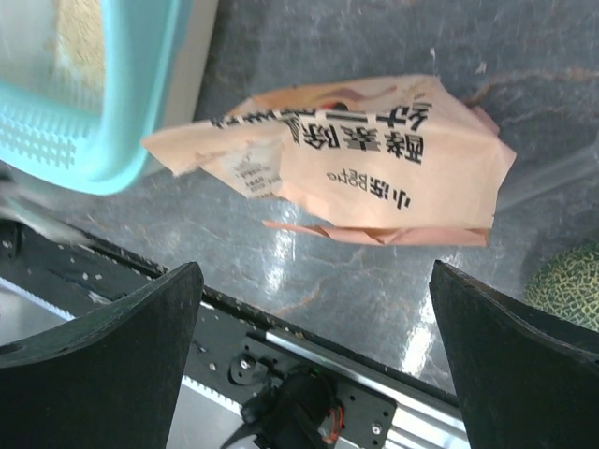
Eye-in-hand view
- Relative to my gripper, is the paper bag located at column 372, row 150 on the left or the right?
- That's right.
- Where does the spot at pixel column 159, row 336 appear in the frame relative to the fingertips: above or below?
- The spot at pixel column 159, row 336 appears below the fingertips in the frame.
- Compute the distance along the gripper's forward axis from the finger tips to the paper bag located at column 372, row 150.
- Around 115 millimetres to go.
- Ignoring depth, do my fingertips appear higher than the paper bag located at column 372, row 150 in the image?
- No.
